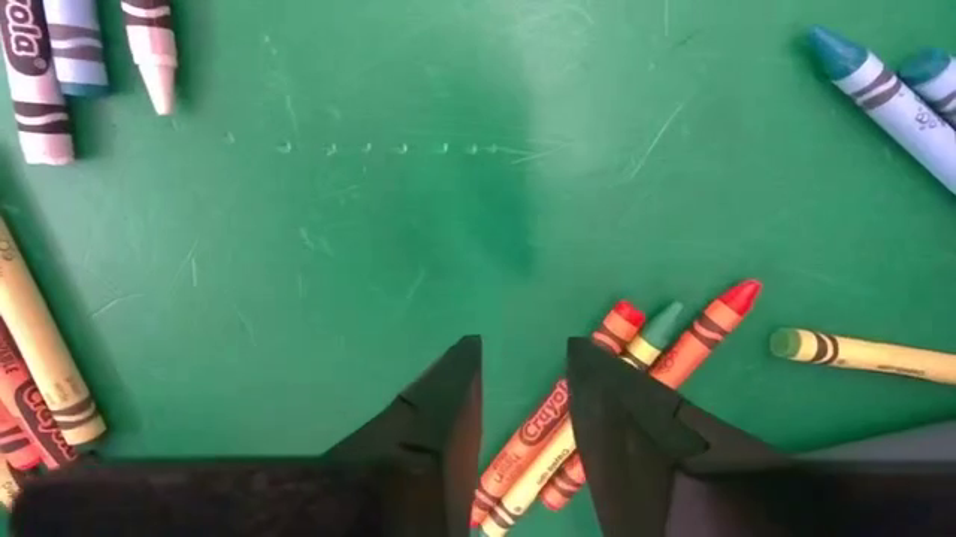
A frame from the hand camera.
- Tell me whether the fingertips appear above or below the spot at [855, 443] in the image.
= above
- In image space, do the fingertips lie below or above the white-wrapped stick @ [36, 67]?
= below
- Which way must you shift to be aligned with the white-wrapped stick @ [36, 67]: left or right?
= left
